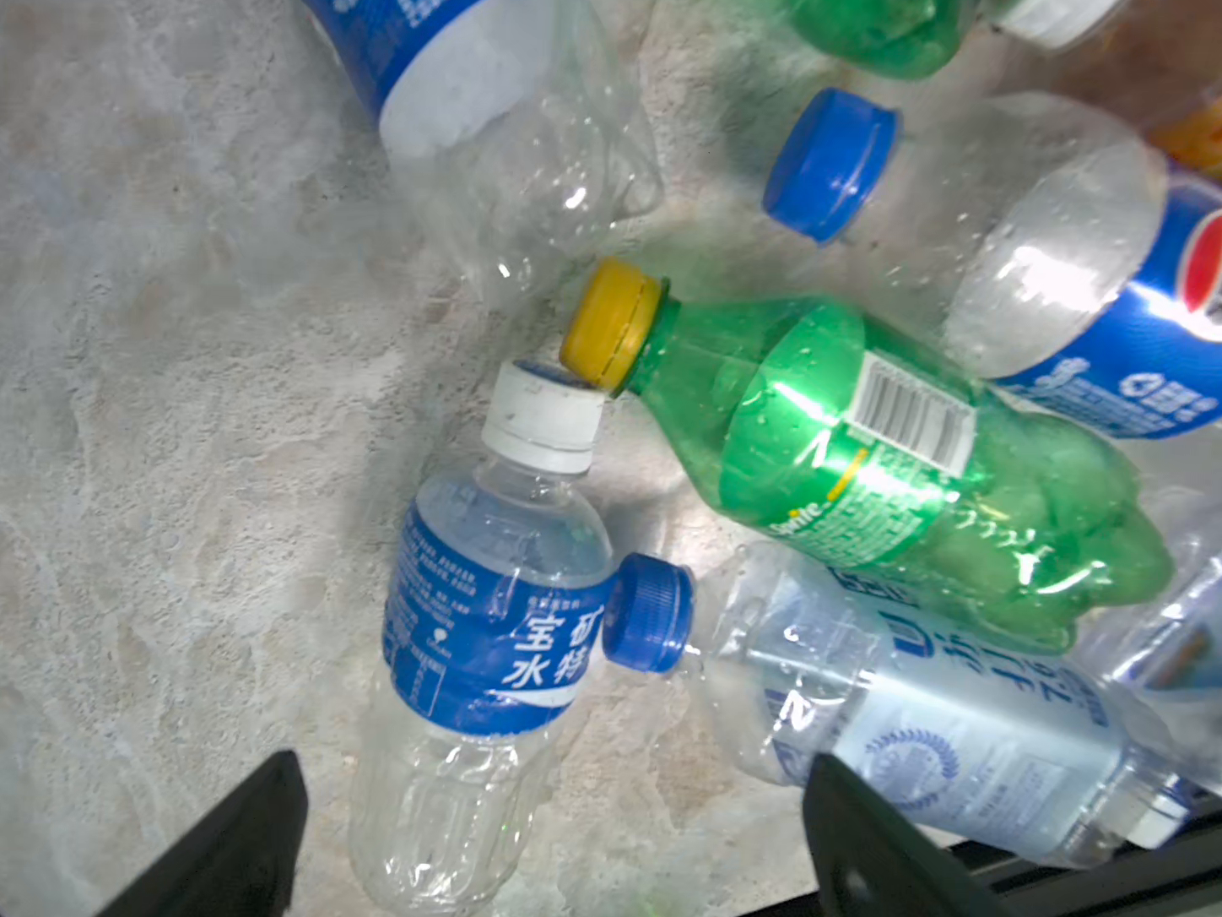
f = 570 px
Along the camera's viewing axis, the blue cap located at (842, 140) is 5.2 inches out.
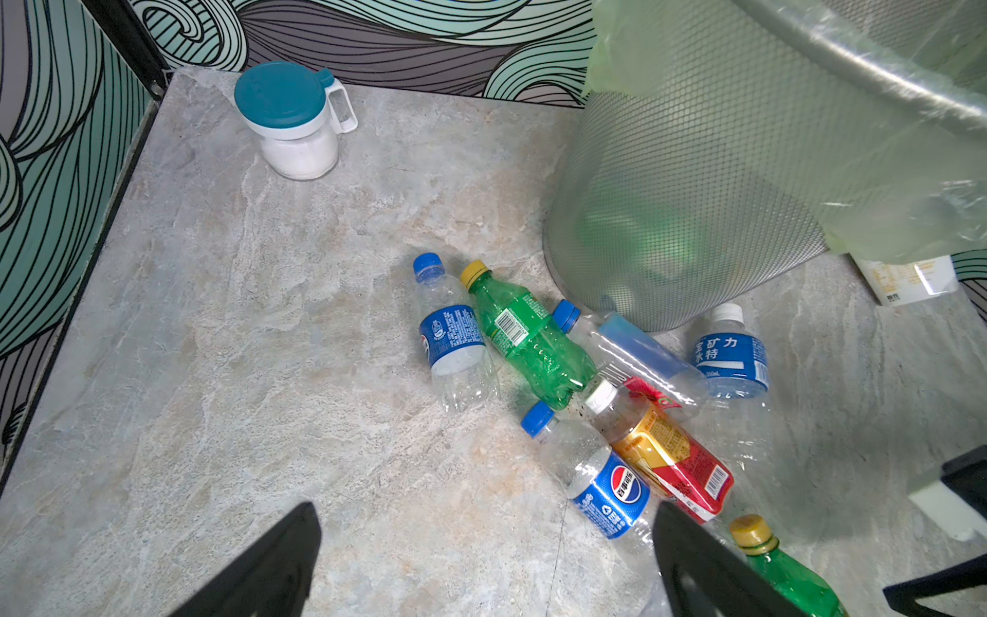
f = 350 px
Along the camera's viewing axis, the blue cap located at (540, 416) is 12.3 inches out.
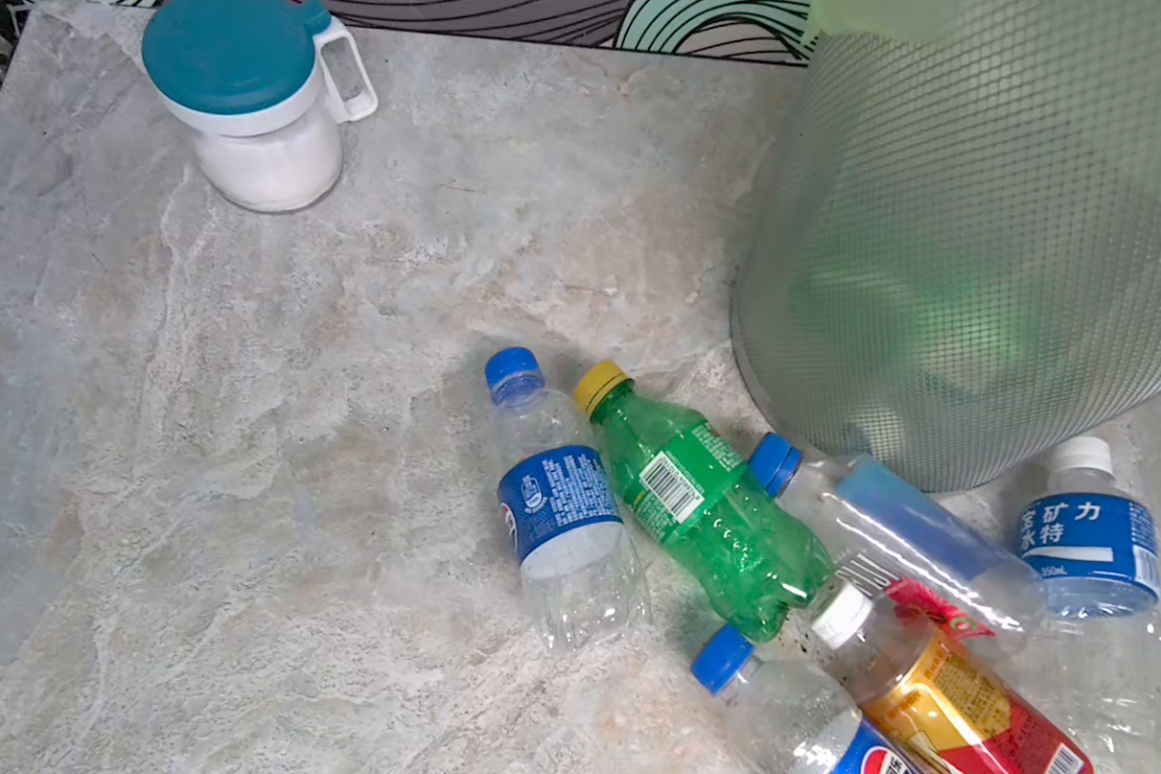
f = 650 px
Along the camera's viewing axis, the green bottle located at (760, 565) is 12.4 inches out.
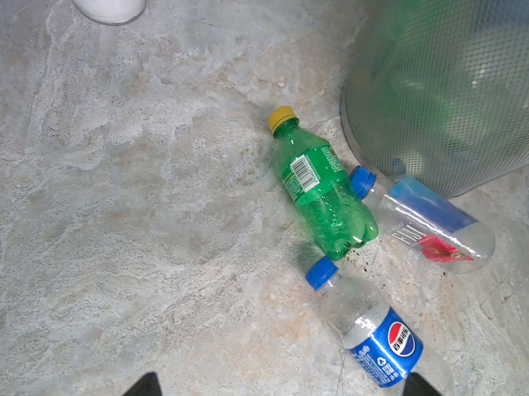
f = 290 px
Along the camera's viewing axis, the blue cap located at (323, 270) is 10.8 inches out.
